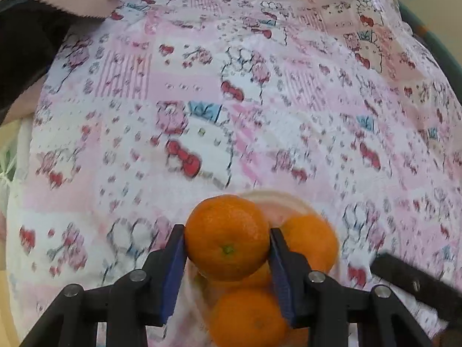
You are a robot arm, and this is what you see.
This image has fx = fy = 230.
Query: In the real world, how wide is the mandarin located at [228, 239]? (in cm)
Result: about 4.0 cm
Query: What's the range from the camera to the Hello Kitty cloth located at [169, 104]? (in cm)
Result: about 31.9 cm
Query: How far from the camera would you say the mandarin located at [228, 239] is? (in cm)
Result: about 9.8 cm
